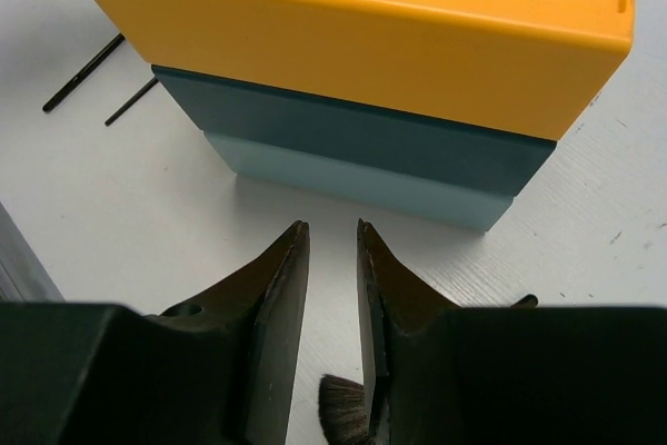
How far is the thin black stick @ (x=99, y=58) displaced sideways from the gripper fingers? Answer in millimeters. left by 264 millimetres
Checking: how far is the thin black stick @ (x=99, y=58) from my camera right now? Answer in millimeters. 461 millimetres
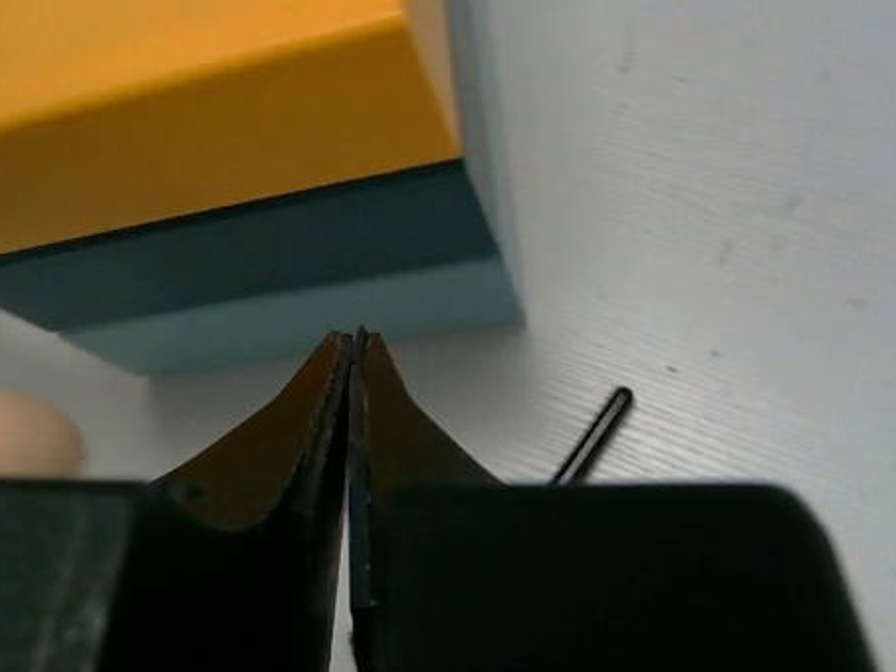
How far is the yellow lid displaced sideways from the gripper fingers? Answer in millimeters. left by 71 millimetres
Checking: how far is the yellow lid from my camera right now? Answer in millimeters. 241 millimetres
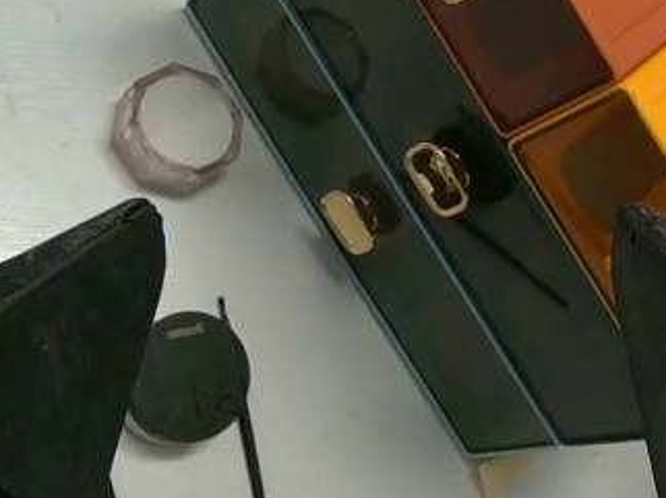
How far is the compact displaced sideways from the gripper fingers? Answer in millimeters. left by 101 millimetres
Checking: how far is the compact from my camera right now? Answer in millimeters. 387 millimetres
